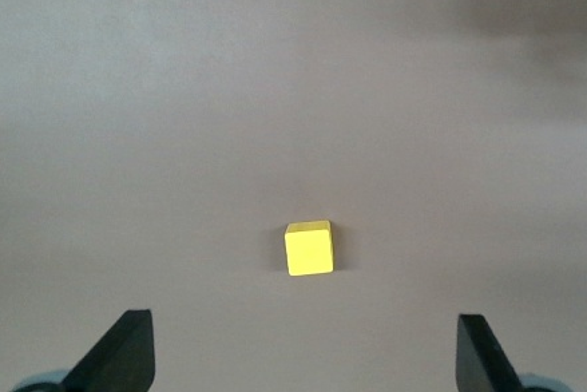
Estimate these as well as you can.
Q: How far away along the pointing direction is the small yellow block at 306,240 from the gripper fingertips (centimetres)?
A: 40.3
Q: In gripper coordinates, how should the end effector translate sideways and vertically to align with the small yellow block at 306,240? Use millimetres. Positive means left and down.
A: [27, 100]
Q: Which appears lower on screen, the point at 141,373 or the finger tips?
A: the point at 141,373
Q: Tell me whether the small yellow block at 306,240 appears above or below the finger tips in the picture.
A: above
